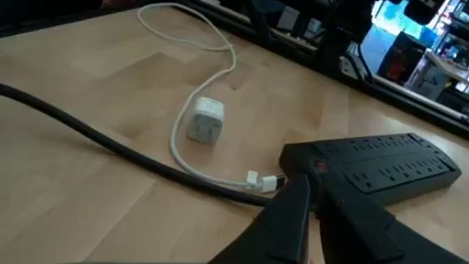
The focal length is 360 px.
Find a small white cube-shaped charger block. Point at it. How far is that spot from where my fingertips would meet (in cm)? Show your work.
Where the fingertips would meet: pixel (312, 185), depth ≈ 10.9 cm
Small white cube-shaped charger block: pixel (204, 128), depth ≈ 35.5 cm
Forward = object depth - fingertip depth = 35.5 - 10.9 = 24.6 cm
Right of the fingertips ≈ -8.4 cm
Down from the fingertips ≈ -1.5 cm
Straight-line distance = √(forward² + right² + down²) = √(24.6² + (-8.4)² + (-1.5)²) = 26.0 cm
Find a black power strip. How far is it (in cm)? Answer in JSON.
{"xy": [391, 165], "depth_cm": 42.2}
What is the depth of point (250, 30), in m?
0.71
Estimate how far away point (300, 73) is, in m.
0.66
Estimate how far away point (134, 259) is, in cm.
22.9
